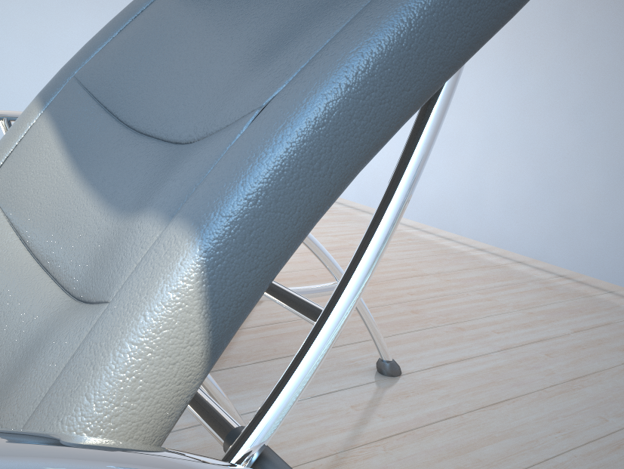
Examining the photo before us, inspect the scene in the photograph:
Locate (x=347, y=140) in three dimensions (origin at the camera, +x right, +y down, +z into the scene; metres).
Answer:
(0.03, -0.07, 0.51)

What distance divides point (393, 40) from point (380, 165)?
12.4 feet

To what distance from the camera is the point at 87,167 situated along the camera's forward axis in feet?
2.66

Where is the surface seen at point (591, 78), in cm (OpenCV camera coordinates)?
(127, -71, 308)

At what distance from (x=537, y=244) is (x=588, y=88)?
78cm

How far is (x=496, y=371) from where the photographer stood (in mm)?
2085

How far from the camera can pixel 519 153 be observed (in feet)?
11.2

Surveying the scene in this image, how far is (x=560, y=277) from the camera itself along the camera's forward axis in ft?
10.6

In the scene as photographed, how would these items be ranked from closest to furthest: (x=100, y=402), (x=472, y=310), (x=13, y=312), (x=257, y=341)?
(x=100, y=402) → (x=13, y=312) → (x=257, y=341) → (x=472, y=310)

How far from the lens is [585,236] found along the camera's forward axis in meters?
3.15

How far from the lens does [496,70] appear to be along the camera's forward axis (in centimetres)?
351

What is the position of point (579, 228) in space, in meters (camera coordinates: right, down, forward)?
(1.26, -0.03, 3.18)

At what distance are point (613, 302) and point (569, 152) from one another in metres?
0.74

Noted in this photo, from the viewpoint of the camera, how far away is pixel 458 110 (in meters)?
3.73

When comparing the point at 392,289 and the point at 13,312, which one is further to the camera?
the point at 392,289

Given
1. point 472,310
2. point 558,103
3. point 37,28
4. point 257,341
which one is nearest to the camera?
point 257,341

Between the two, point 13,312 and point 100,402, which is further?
point 13,312

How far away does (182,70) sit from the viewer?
0.81 meters

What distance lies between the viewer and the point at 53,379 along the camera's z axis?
0.52 meters

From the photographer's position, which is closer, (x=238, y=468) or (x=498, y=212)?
(x=238, y=468)

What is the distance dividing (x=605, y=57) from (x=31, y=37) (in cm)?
462

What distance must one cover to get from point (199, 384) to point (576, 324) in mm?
2375

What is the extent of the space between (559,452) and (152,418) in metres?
1.43
